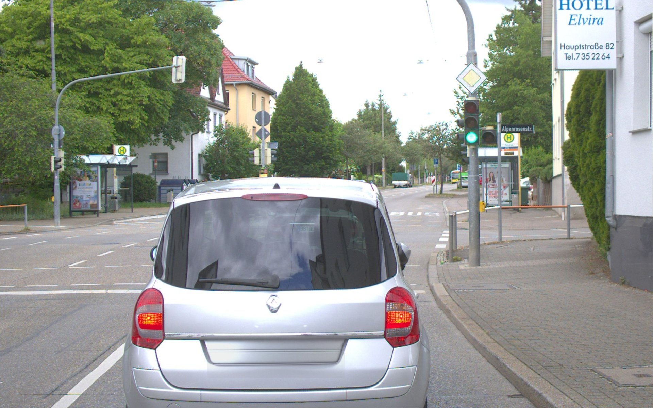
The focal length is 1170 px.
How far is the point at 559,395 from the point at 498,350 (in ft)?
7.63

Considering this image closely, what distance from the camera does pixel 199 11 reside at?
68086 mm

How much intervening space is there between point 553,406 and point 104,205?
46.4 metres

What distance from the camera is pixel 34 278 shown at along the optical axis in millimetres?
20242

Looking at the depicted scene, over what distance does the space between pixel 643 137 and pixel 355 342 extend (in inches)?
403

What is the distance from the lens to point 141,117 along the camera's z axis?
61070mm

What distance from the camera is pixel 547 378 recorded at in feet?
28.4

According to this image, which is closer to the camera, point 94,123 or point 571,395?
point 571,395

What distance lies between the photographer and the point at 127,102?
200 ft

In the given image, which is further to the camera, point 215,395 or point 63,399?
point 63,399

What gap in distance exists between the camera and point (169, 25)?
66.9 metres

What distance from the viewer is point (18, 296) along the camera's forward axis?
16.4m

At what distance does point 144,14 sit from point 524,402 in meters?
60.6

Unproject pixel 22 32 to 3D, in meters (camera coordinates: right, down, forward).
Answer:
(-16.30, -8.99, 63.06)

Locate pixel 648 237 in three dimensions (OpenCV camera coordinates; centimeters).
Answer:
(415, 47, 1492)

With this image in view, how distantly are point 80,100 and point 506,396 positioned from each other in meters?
46.1

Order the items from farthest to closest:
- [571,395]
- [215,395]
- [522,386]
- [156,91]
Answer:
1. [156,91]
2. [522,386]
3. [571,395]
4. [215,395]

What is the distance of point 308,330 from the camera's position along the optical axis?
585 cm

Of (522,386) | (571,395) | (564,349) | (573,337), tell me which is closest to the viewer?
(571,395)

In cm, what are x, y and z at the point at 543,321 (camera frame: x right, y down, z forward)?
(232, 127, 1235)

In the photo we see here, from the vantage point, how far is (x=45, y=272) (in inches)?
847

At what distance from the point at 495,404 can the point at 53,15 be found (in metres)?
57.5
